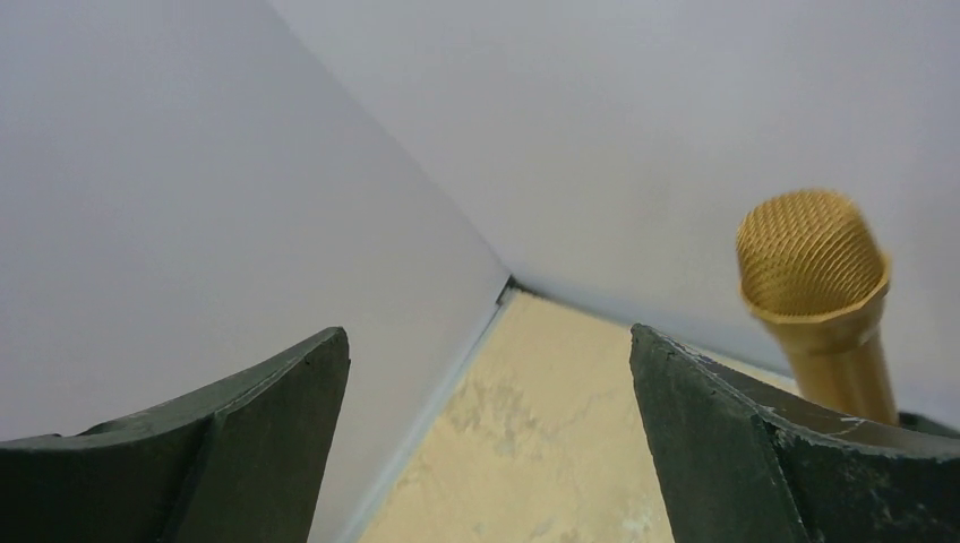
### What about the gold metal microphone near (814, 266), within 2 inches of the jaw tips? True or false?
False

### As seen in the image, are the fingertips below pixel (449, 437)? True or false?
False

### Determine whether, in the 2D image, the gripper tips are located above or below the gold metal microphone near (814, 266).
Below

